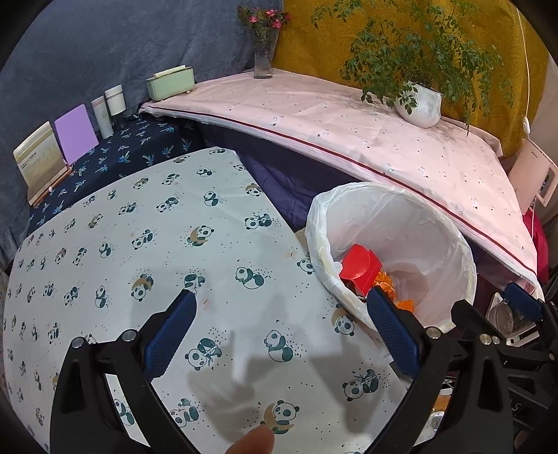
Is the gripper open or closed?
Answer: It is open.
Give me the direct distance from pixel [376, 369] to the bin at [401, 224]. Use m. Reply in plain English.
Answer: My estimate is 0.268 m.
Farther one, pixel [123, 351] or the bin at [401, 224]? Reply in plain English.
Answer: The bin at [401, 224] is farther.
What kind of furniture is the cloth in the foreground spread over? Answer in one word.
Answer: Table
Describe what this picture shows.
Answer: Dark gripper fingers reach over a table covered in a cartoon animal print, beside a white-lined bin with red and orange items in it, with a pink-covered surface holding potted plants and flowers behind.
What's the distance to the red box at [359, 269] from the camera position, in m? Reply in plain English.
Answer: It's about 0.365 m away.
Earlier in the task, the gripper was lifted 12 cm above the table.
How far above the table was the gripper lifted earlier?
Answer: 12 cm
